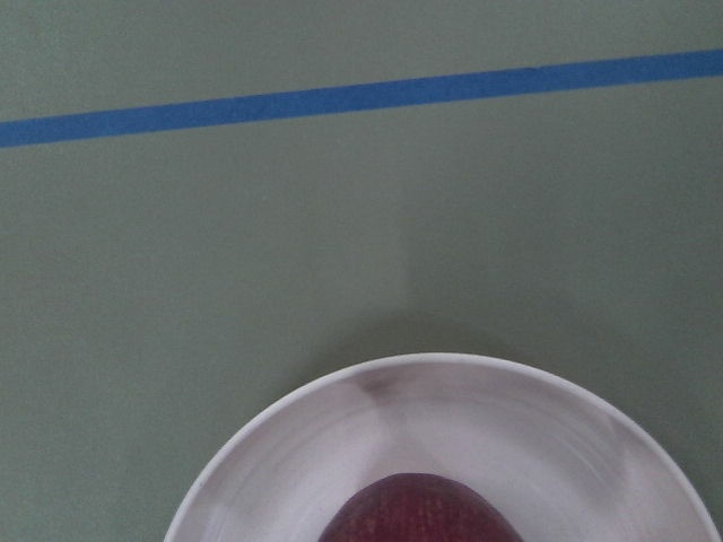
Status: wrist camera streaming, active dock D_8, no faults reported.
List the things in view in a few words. Plate, dark red rounded object, blue tape
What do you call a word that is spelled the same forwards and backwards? A word that reads the same in both directions is called a palindrome.
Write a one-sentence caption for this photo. A dark red, rounded object sits on a pale plate below a strip of blue tape on a grey-green surface.
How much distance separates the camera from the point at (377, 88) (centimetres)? 20.4 cm
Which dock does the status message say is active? The active dock is D_8.
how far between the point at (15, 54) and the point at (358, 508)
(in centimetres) 21.8 cm
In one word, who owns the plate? Unknown
